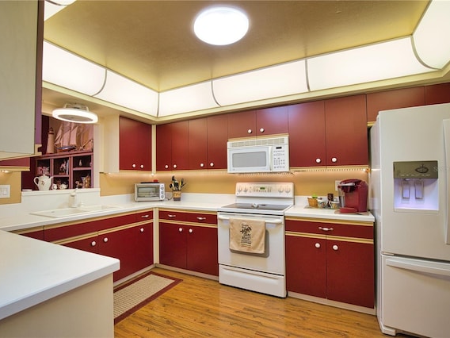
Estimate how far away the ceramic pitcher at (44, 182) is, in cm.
269.7
